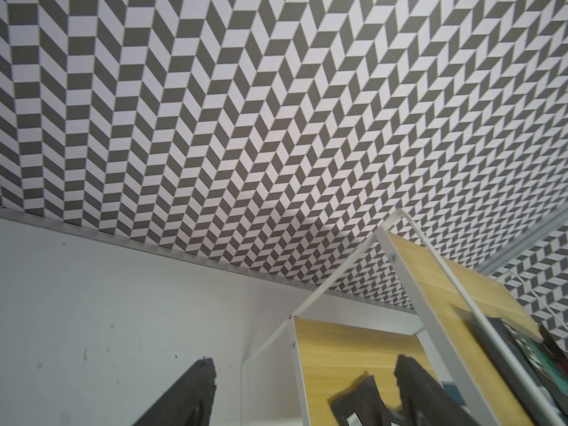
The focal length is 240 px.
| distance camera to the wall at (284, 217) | 0.498 m |
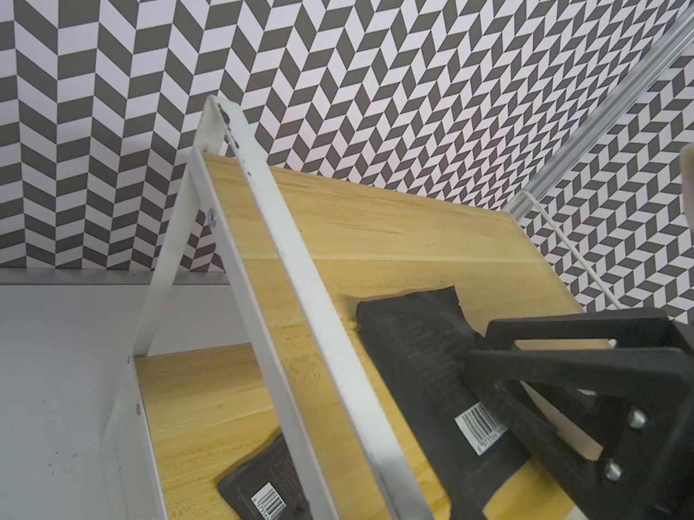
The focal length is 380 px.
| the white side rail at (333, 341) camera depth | 0.125 m |
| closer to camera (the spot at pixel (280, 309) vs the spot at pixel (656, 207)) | the spot at pixel (280, 309) |
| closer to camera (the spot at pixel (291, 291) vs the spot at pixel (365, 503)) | the spot at pixel (365, 503) |
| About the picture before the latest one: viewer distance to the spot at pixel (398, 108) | 0.402 m |
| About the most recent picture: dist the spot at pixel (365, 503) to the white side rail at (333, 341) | 0.048 m |
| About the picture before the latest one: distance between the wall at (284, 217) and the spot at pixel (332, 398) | 0.302 m |
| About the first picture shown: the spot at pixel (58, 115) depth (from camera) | 0.335 m |
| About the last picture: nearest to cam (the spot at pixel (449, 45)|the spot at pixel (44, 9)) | the spot at pixel (44, 9) |
